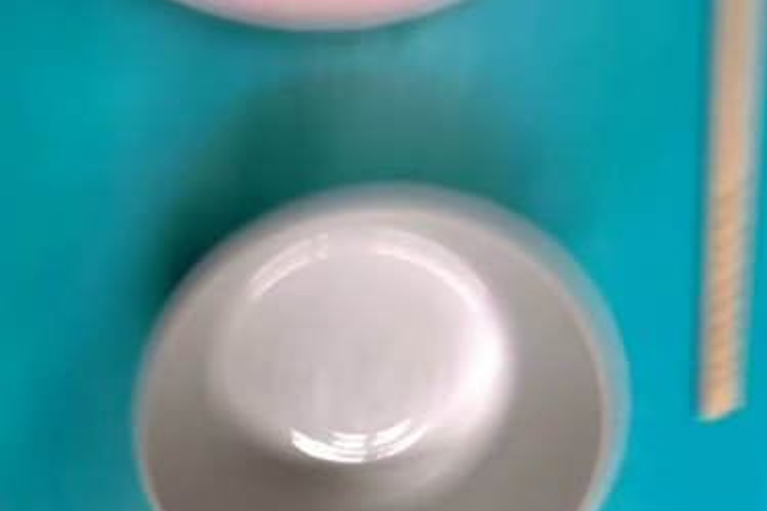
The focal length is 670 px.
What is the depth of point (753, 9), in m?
0.181
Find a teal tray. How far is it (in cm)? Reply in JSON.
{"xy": [9, 276], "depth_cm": 20.1}
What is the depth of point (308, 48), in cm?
18.3
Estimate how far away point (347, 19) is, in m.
0.165
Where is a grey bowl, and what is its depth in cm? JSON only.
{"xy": [380, 386], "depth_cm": 21.1}
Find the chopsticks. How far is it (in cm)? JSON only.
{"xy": [724, 193], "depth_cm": 19.7}
